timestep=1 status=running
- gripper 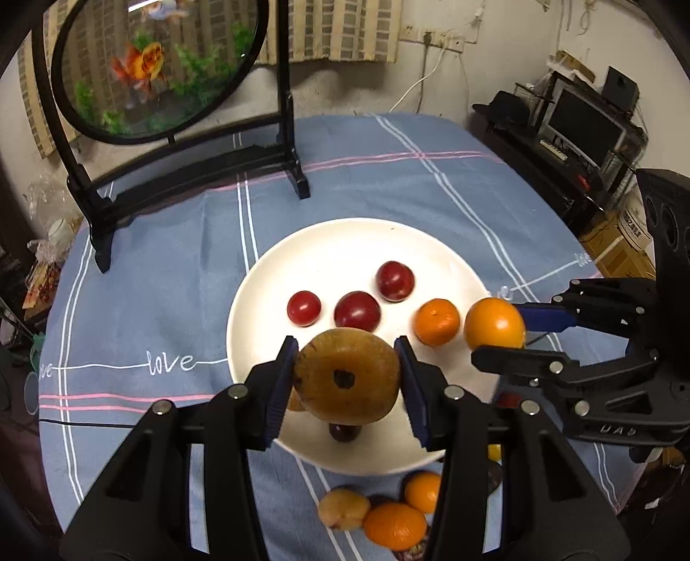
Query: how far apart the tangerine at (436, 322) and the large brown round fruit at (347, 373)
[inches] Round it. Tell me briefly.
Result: Close to 6 inches.
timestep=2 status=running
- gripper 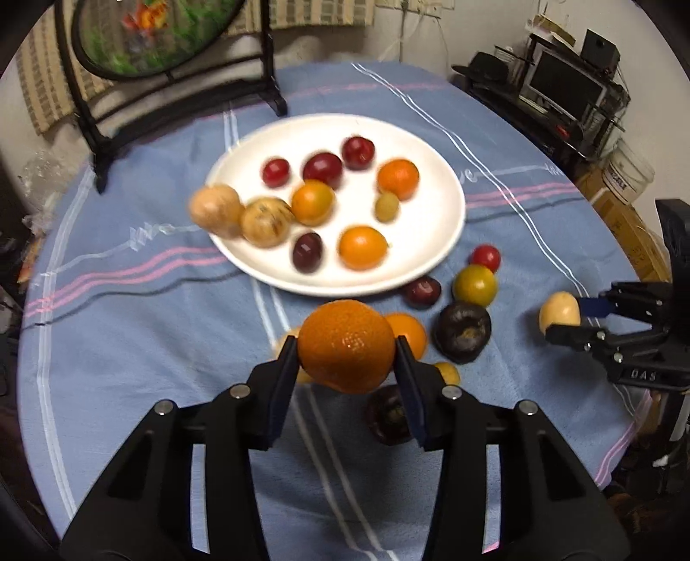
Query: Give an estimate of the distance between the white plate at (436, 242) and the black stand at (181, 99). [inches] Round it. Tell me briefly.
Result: About 18 inches, straight-line.
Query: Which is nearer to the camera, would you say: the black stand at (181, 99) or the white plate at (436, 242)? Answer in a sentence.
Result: The white plate is closer to the camera.
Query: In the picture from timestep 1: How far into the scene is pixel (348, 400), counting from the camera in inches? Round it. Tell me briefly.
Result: About 4 inches from the camera.
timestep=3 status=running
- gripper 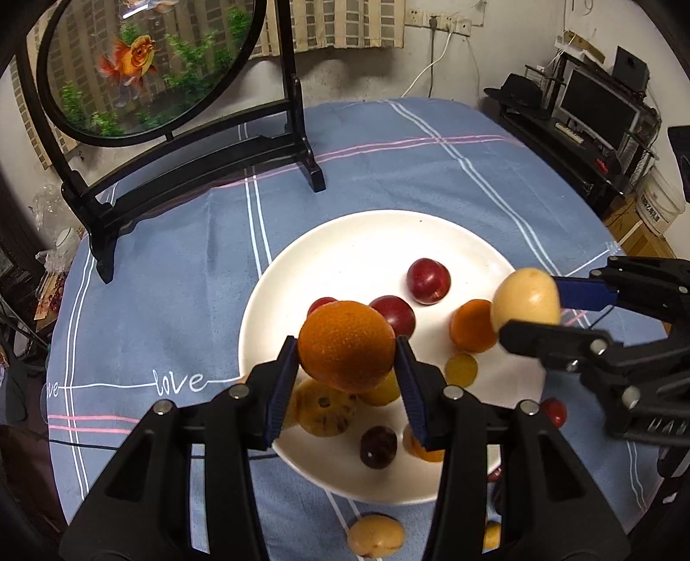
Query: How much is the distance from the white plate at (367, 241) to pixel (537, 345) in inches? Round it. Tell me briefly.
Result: About 8 inches, straight-line.
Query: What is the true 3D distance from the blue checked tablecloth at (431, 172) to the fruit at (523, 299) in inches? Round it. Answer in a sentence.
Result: My estimate is 11 inches.
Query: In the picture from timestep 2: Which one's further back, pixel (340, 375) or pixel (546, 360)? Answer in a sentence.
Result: Pixel (546, 360) lies farther out.
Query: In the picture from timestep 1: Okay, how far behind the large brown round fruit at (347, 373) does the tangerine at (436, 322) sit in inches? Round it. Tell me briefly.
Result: Close to 5 inches.
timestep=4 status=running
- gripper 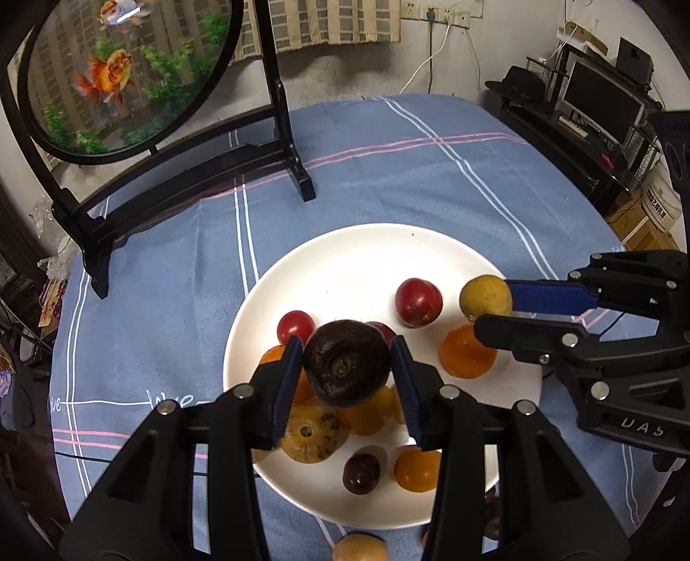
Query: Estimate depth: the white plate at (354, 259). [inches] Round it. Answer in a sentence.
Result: That's 10 inches.
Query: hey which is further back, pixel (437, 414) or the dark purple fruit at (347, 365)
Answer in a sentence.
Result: The dark purple fruit at (347, 365) is farther.
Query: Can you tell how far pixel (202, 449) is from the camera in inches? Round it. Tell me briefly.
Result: 6 inches or so.
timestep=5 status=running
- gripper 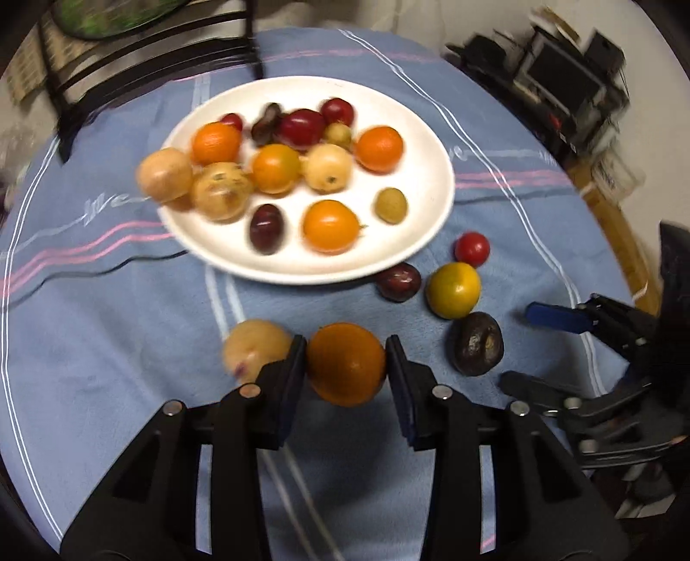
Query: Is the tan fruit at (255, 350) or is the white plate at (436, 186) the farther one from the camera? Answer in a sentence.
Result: It's the white plate.
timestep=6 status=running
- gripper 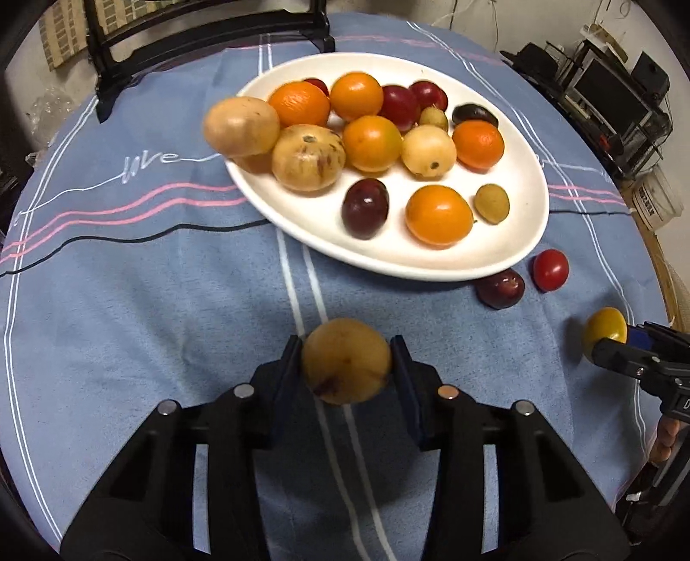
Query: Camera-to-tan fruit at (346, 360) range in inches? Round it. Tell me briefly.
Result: Somewhere near 4 inches.
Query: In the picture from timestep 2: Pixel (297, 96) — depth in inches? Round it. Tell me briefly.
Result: Looks like 16 inches.
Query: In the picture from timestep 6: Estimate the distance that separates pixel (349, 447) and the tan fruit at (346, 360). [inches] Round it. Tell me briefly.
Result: About 2 inches.
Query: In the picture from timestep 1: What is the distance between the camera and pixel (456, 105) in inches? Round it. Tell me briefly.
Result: 40 inches.
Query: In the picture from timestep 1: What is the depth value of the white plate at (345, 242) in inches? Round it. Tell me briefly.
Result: 12 inches.
